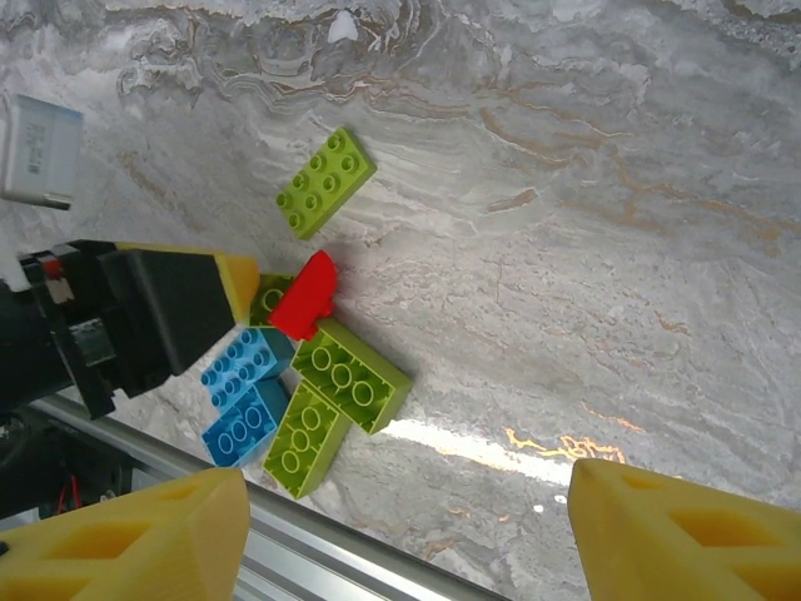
Of the two objects the red lego at (304, 303) and the green brick at (338, 169), the farther one from the fingertips is the green brick.
The gripper lines up with the light blue lego at (259, 353) by moving to the left.
Toward the light blue lego at (259, 353), the green brick at (338, 169) must move in the image in this vertical direction: down.
